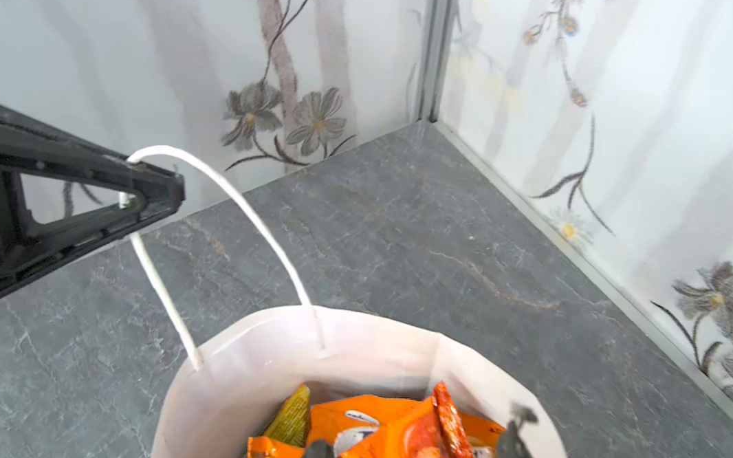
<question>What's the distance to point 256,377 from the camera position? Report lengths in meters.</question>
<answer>That's 0.296 meters.</answer>
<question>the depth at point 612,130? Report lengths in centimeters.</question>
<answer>53.3 centimeters or so.</answer>
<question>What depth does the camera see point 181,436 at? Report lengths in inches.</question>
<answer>Somewhere near 10.0 inches.</answer>
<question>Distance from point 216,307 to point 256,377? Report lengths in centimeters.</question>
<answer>Around 28.7 centimeters.</answer>
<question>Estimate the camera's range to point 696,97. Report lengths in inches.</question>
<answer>17.3 inches from the camera.</answer>
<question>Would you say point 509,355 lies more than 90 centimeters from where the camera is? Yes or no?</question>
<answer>No.</answer>
